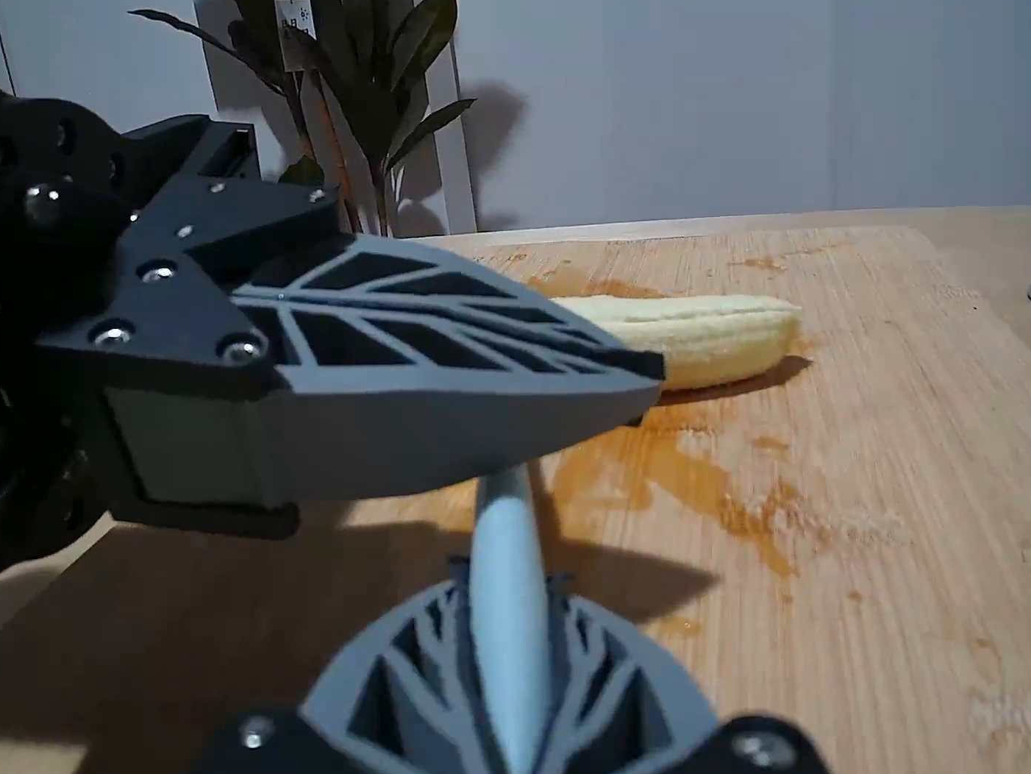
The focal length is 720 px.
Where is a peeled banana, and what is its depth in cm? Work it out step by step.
Pixel: (719, 335)
Opposite edges: (677, 296), (678, 390)
Size in the image = sqrt((678 - 677)^2 + (390 - 296)^2) = 94 px
Physical size ≈ 2.7 cm
Depth = focal length * physical size / size in the image = 720 * 2.7 / 94 = 20.7 cm
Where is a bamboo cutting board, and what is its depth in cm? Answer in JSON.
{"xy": [889, 544], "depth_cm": 14.3}
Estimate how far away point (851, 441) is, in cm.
18.1
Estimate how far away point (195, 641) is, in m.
0.14
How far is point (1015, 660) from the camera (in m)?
0.11
